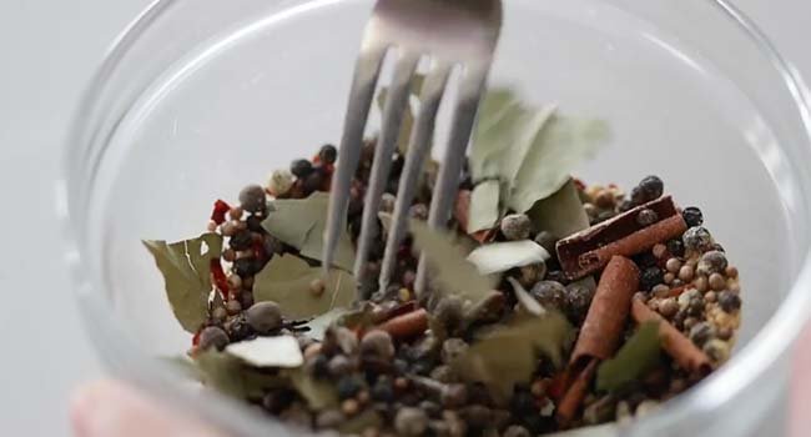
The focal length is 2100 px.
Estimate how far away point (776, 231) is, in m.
0.390
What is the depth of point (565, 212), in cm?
39.9
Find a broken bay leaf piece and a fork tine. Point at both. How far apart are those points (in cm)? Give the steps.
Broken bay leaf piece: at (515, 352), depth ≈ 36.0 cm
Fork tine: at (384, 155), depth ≈ 38.4 cm
Offset across the image ≈ 4.1 cm
Depth offset = 38.4 - 36.0 = 2.4 cm
Distance = sqrt(offset across the image^2 + depth offset^2) = sqrt(4.1^2 + 2.4^2) = 4.8 cm
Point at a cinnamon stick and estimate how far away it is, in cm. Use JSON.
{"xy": [619, 237], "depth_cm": 39.4}
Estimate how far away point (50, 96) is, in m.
0.471
